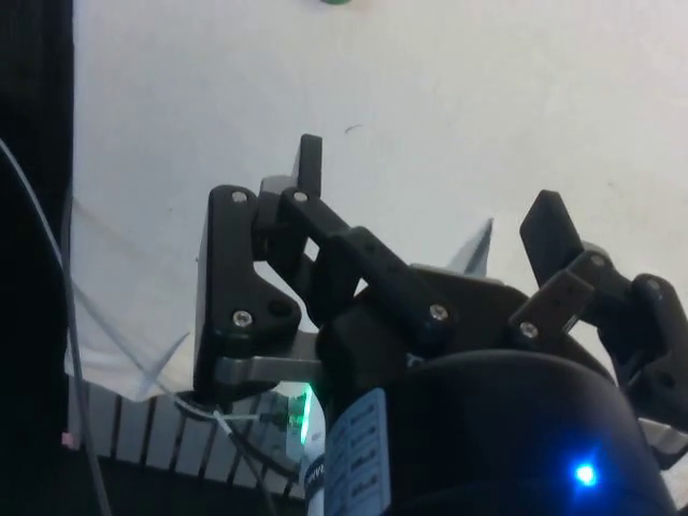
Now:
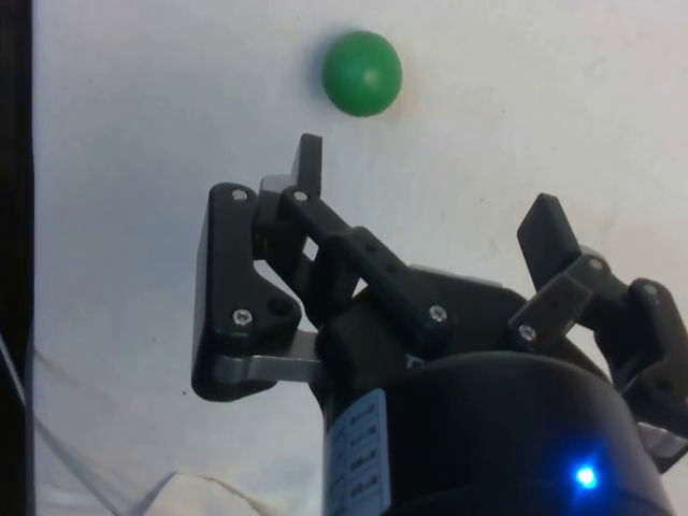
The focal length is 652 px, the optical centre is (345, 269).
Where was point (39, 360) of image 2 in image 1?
[76, 228]
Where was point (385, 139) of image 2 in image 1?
[358, 29]
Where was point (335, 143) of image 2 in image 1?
[318, 33]
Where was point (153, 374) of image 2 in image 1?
[171, 242]
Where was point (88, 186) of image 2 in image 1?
[118, 71]
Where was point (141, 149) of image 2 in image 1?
[160, 38]
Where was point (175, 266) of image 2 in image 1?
[189, 143]
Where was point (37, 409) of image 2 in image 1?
[74, 273]
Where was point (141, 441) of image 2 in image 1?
[161, 303]
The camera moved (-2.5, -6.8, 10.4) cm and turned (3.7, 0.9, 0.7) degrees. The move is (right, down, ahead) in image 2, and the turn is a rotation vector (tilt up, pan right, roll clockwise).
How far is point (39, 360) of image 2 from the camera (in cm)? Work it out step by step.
Same point in image 1: (76, 228)
Lens distortion: small
Corrected for the turn = (76, 228) rotated by (-3.7, -0.9, -0.7) degrees = (64, 273)
Disparity in y = 273 − 360 = -87 px
Pixels from centre = 273 − 269 = 4 px
Depth = (focal length × move down − pixels from centre × move ahead) ÷ disparity = (652 × (-6.8) − 4 × 10.4) ÷ (-87) = (-4433.6 − 41.6) ÷ (-87) = -4475.2 ÷ (-87) = 51.4 cm
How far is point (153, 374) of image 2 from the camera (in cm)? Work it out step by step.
Same point in image 1: (171, 242)
Lens distortion: small
Corrected for the turn = (171, 242) rotated by (-3.7, -0.9, -0.7) degrees = (160, 286)
Disparity in y = 286 − 374 = -88 px
Pixels from centre = 286 − 269 = 17 px
Depth = (focal length × move down − pixels from centre × move ahead) ÷ disparity = (652 × (-6.8) − 17 × 10.4) ÷ (-88) = (-4433.6 − 176.8) ÷ (-88) = -4610.4 ÷ (-88) = 52.4 cm
